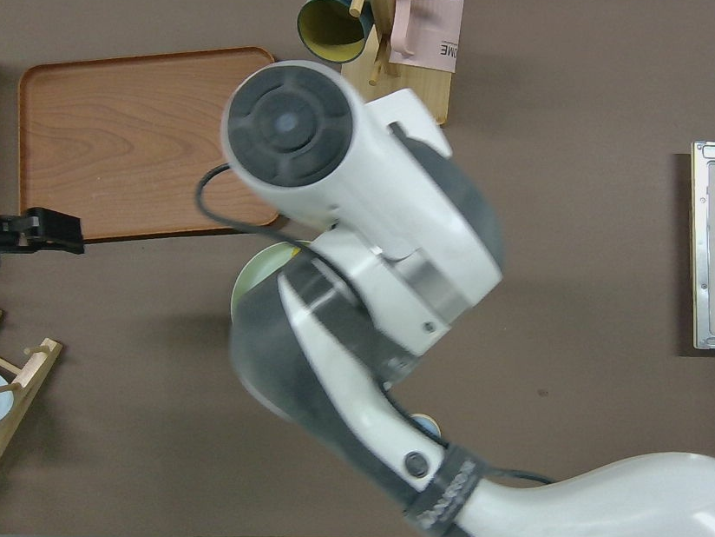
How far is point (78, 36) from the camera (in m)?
0.881
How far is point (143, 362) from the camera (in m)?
0.835
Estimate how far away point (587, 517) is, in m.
0.305
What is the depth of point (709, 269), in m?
0.817
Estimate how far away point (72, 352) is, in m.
0.838
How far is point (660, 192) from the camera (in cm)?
85.9
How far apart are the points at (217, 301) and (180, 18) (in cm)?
42.2
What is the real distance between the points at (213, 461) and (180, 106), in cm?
50.8
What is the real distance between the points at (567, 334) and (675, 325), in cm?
15.3
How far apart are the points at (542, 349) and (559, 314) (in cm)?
5.6
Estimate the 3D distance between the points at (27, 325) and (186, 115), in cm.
37.3
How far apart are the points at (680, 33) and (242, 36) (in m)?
0.651
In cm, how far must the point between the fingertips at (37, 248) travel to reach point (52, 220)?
11.1
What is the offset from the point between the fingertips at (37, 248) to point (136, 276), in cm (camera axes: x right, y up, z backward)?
0.3, -3.6, -20.5
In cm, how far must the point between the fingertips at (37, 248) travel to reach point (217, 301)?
24.7
